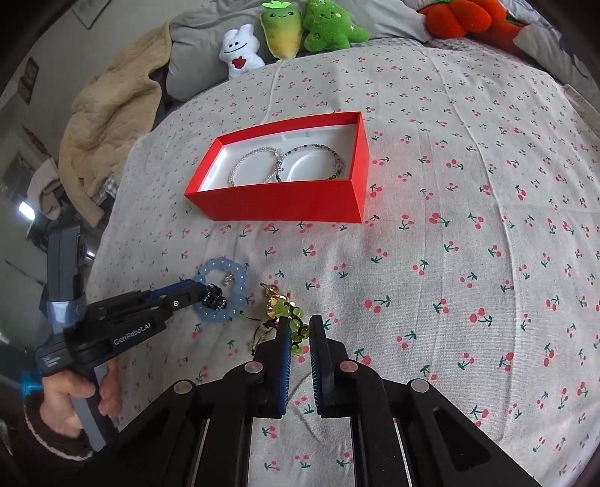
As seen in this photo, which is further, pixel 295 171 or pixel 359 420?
pixel 295 171

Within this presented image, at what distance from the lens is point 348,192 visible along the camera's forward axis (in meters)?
0.161

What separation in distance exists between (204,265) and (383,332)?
0.188 meters

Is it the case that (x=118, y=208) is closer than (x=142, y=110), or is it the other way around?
(x=118, y=208)

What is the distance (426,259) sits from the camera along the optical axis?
155mm

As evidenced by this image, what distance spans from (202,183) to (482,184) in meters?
0.294

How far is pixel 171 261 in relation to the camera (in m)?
0.254

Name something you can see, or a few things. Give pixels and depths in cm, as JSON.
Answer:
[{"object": "cherry-print sheet", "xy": [449, 262], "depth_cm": 14.8}]

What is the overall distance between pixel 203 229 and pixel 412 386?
264mm

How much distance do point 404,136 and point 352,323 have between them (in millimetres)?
205

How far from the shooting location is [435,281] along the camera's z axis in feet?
0.482

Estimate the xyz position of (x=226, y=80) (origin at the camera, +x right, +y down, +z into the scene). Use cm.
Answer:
(-24.7, -60.4, 55.6)

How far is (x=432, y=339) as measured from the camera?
0.132m

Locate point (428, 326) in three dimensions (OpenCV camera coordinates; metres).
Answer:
(0.086, 0.043, 0.136)

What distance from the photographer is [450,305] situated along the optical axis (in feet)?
0.441

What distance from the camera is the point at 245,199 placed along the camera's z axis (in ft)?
0.663

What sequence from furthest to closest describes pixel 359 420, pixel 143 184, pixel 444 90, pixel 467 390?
pixel 143 184 > pixel 444 90 > pixel 467 390 > pixel 359 420

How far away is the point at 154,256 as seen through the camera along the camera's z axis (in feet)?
0.893
